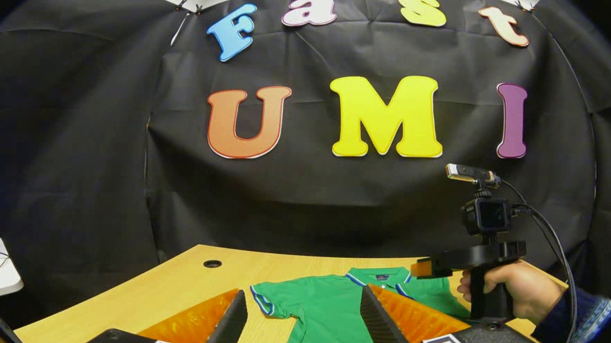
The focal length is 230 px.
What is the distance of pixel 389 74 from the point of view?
0.614 m

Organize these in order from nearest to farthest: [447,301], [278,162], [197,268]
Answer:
[447,301], [197,268], [278,162]

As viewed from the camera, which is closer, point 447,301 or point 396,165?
point 447,301

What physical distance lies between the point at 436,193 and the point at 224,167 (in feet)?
2.215

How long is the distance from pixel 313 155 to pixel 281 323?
1.673 feet

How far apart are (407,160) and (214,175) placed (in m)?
0.614

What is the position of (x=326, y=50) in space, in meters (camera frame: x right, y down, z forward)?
(0.072, -0.477, 0.664)

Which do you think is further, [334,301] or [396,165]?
[396,165]

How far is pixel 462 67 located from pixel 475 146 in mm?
324

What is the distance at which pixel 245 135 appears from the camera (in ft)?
2.325

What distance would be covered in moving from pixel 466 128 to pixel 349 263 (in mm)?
589

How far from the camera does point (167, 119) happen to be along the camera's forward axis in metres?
0.735

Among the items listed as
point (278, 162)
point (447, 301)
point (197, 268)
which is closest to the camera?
point (447, 301)

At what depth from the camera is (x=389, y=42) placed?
1.992ft

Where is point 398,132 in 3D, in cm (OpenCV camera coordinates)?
(27.6, -13.7, 61.2)

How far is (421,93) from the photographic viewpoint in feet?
1.943

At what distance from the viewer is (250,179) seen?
2.241ft

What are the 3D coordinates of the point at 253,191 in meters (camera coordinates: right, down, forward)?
(-0.163, 0.069, 0.681)

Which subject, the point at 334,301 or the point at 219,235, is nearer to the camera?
the point at 334,301

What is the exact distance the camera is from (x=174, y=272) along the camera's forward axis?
0.445 meters

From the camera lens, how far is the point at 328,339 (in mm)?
240

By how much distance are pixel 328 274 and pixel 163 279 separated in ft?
1.372

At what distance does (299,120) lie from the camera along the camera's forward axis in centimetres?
68.2
